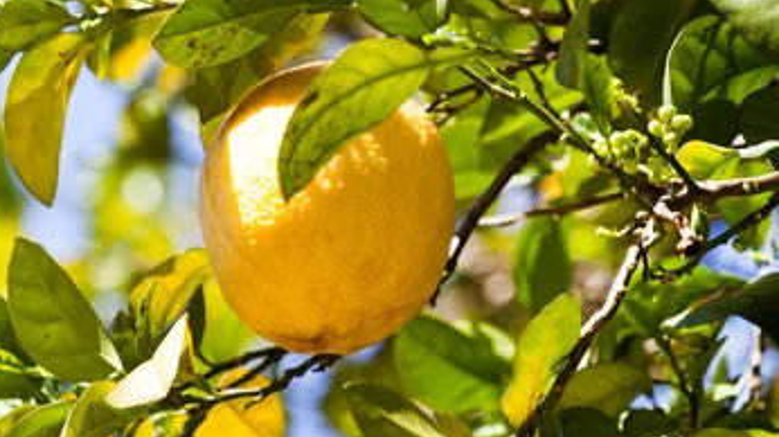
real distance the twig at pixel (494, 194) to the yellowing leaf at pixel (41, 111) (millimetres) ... 141
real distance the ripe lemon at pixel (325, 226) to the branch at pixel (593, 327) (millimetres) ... 83
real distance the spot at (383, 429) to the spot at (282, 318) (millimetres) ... 73
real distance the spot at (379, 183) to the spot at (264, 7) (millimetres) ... 57
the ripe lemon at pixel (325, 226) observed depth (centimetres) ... 69.1
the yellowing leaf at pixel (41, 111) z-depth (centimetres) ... 74.7
